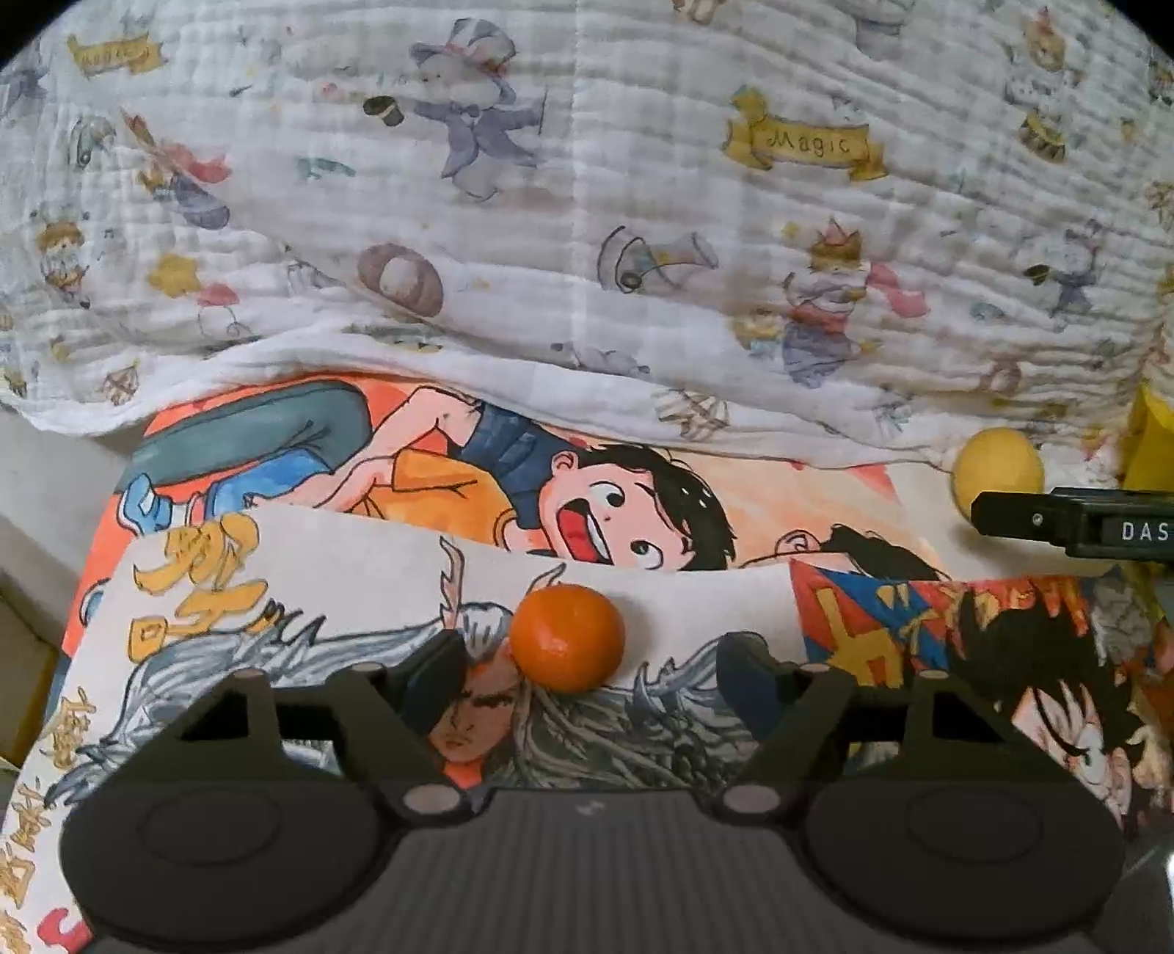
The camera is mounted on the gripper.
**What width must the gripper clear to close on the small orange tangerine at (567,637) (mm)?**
33

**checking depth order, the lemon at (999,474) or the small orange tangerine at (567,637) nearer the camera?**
small orange tangerine

